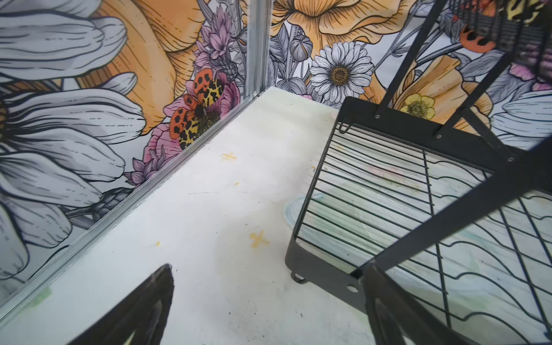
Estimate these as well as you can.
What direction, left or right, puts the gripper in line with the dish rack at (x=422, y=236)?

right

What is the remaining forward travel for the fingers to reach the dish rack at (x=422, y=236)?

8 millimeters

